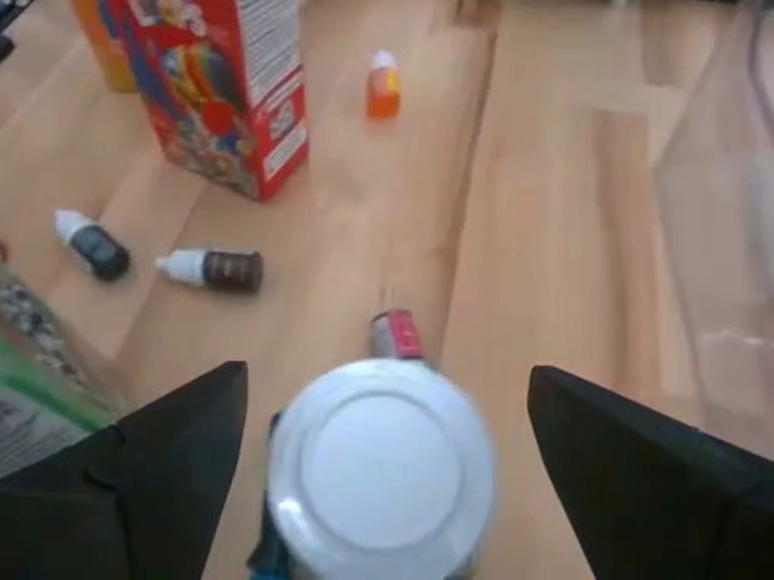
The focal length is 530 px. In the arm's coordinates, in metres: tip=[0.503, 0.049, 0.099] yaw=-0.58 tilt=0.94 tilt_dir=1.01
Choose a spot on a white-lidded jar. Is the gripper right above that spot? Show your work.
White-lidded jar: pixel (379, 468)
Where the gripper would land: (399, 384)
Offset right in the image ≈ -0.005 m
Offset up in the image ≈ -0.018 m
Image right, in the arm's axes = (cos(yaw), sin(yaw)) = (cos(-0.58), sin(-0.58)) = (0.836, -0.548)
Image up, in the arm's axes = (-sin(yaw), cos(yaw)) = (0.548, 0.836)
Move = offset right × image right + offset up × image up = -0.005 × (0.836, -0.548) + (-0.018) × (0.548, 0.836) = (-0.014, -0.012) m
New position = tip + move = (0.503, 0.049) + (-0.014, -0.012) = (0.489, 0.037) m
Length of the move = √((-0.014)² + (-0.012)²) = 0.018 m
Lined up (within 0.02 m)? 0.018 < 0.02, so yes
